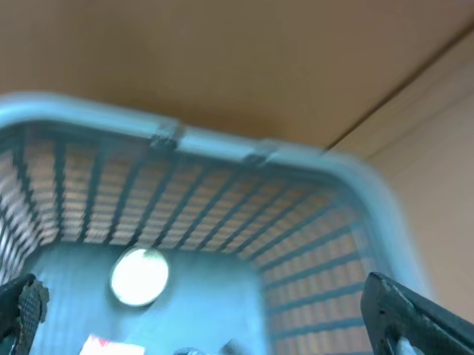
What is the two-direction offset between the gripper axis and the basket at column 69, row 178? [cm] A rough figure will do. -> Left 14 cm / down 7 cm.
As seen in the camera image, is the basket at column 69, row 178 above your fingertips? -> Yes.
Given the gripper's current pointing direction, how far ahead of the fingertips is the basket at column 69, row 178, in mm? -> 221 mm.
